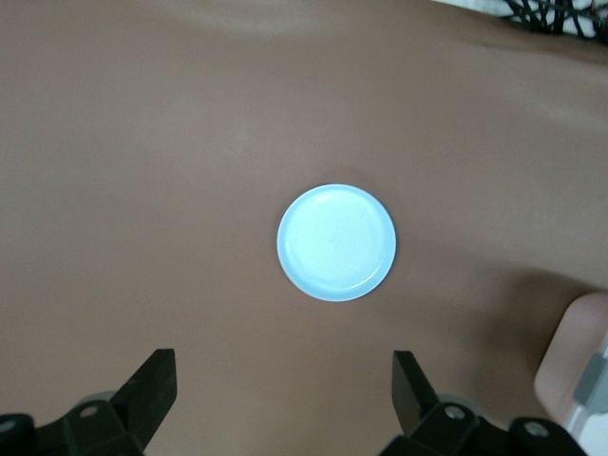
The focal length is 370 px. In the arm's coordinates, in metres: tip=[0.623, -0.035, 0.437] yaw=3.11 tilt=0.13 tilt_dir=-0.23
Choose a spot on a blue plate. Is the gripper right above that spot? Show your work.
Blue plate: at (336, 242)
Spot straight below the gripper: (334, 253)
Error right in the picture ≈ 0.003 m
Error up in the picture ≈ 0.017 m
Picture right, in the arm's axes = (cos(yaw), sin(yaw)) = (cos(3.11), sin(3.11)) = (-1.000, 0.032)
Picture up, in the arm's axes = (-sin(yaw), cos(yaw)) = (-0.032, -1.000)
Move = error right × picture right + error up × picture up = 0.003 × (-1.000, 0.032) + 0.017 × (-0.032, -1.000) = (-0.004, -0.017) m
Goal = tip + move = (0.623, -0.035) + (-0.004, -0.017) = (0.619, -0.052) m
Distance to move = √((-0.004)² + (-0.017)²) = 0.017 m
Lined up (within 0.02 m)? 0.017 < 0.02, so yes
